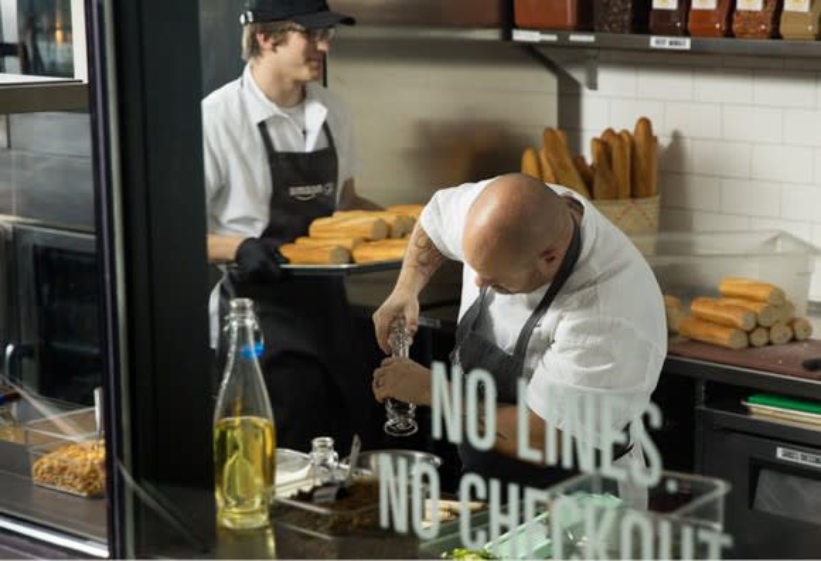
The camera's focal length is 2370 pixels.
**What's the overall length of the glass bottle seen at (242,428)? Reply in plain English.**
The longest measurement of the glass bottle seen at (242,428) is around 1.1 feet.

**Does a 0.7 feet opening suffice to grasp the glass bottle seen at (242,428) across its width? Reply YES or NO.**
YES.

